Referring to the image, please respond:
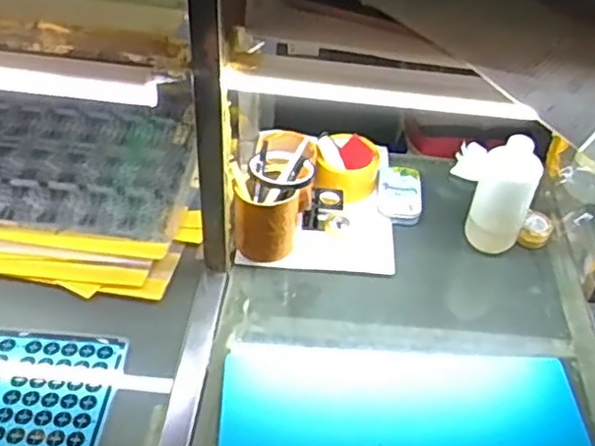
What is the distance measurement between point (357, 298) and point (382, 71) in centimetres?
31.2

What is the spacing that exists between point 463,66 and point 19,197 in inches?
24.96

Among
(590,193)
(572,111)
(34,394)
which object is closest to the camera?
(572,111)

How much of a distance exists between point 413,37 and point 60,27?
35.7 centimetres

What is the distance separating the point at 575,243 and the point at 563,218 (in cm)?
4.7

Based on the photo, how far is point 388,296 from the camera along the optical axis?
888 mm

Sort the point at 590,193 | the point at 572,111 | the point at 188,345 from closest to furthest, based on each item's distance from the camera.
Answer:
the point at 572,111 → the point at 188,345 → the point at 590,193

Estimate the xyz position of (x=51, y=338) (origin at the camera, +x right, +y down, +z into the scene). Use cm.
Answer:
(-28.3, 13.3, 76.9)

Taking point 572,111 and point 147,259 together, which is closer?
point 572,111

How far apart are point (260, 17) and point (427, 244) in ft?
1.320

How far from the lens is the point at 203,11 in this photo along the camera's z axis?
2.028ft

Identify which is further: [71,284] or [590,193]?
[590,193]

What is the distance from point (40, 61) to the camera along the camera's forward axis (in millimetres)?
670

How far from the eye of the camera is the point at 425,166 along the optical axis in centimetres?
109.7

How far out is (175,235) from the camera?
89.9 cm

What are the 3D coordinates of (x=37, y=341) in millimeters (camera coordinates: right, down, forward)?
(-299, 137, 770)

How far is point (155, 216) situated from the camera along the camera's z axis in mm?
919

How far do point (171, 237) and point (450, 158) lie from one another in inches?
19.16

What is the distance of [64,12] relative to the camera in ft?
2.314

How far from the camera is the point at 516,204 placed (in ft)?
2.947

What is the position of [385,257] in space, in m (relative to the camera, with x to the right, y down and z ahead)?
(0.123, 0.049, 0.912)

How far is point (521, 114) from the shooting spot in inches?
24.78

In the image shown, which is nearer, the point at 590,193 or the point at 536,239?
the point at 536,239
